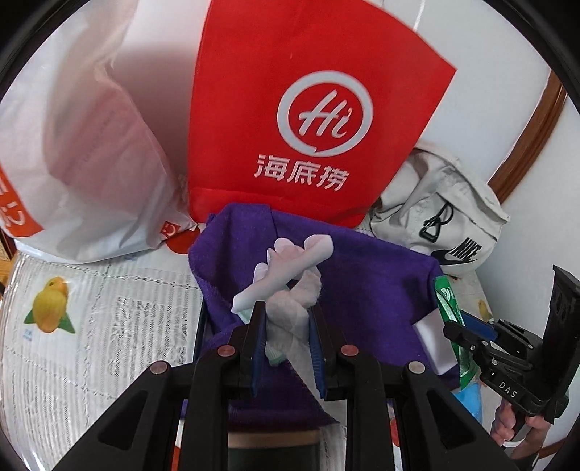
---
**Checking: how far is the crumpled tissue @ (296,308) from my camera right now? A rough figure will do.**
Approximately 11cm.

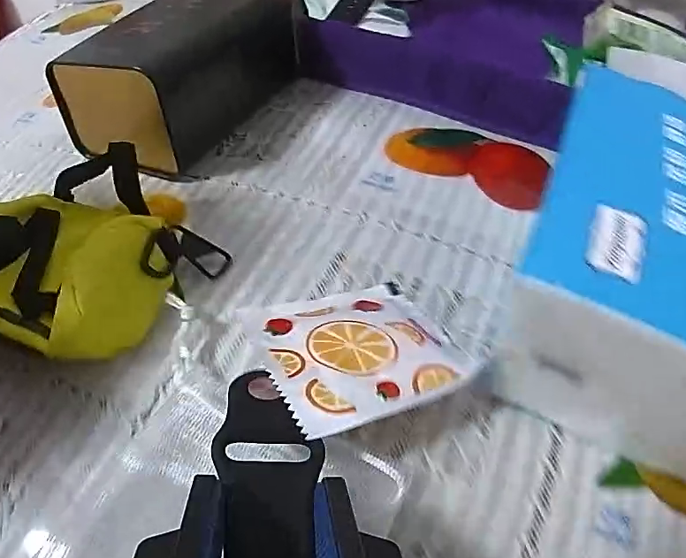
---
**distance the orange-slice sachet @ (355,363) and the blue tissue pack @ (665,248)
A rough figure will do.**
Approximately 10cm.

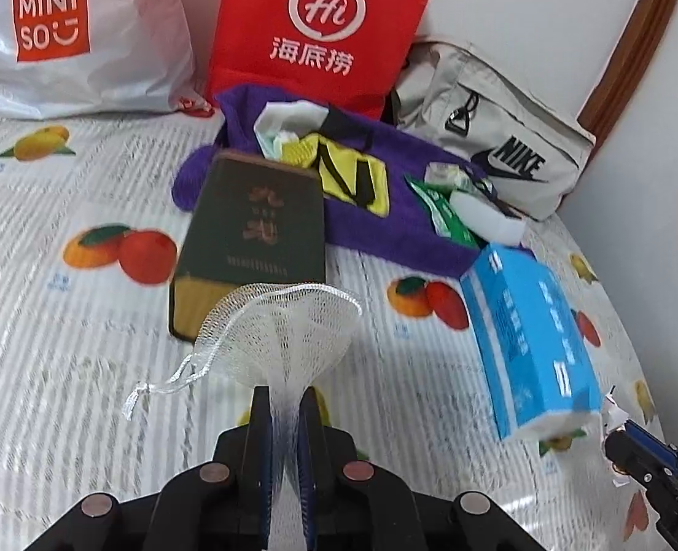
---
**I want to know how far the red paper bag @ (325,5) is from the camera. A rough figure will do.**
Approximately 34cm.

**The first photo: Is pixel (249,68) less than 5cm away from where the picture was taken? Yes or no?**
No.

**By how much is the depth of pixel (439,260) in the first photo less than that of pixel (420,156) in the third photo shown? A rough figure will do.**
17cm.

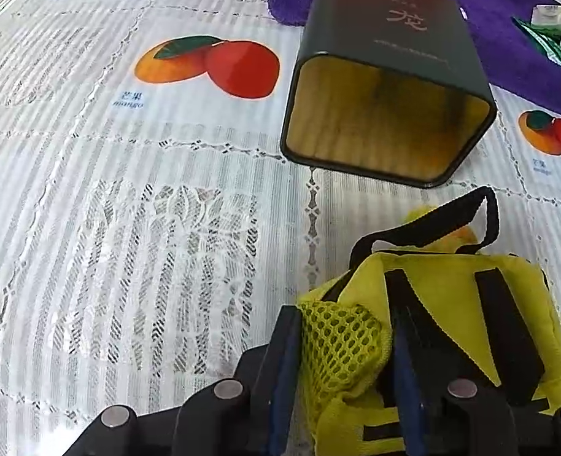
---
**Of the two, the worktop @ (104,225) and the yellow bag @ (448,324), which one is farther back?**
The worktop.

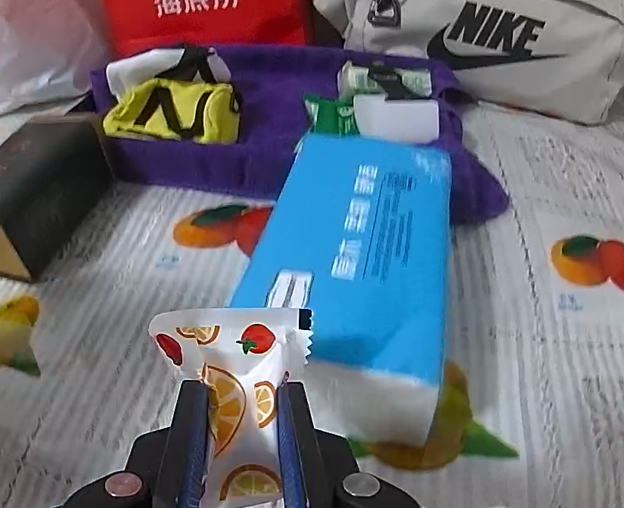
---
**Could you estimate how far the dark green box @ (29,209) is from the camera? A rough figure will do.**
Approximately 25cm.

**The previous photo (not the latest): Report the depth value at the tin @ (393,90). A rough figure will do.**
Approximately 13cm.

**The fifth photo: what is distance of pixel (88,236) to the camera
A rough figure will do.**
Approximately 30cm.

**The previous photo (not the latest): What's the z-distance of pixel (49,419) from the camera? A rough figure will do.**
Approximately 10cm.

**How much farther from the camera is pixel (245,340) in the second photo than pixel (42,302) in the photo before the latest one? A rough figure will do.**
6cm.

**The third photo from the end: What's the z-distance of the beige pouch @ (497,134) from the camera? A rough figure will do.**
Approximately 46cm.

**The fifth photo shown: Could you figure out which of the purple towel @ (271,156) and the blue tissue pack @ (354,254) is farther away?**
The purple towel.

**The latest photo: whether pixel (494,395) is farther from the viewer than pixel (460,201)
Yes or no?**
No.

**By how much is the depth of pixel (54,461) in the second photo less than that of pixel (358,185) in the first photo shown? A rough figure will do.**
8cm.

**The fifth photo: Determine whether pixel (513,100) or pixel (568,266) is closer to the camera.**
Pixel (568,266).

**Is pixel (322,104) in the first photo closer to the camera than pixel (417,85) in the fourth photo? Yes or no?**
No.

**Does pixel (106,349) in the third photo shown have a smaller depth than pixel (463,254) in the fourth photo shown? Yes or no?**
No.

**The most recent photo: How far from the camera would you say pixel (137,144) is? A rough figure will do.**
Approximately 32cm.

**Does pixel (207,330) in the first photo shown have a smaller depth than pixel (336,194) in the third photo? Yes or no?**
Yes.

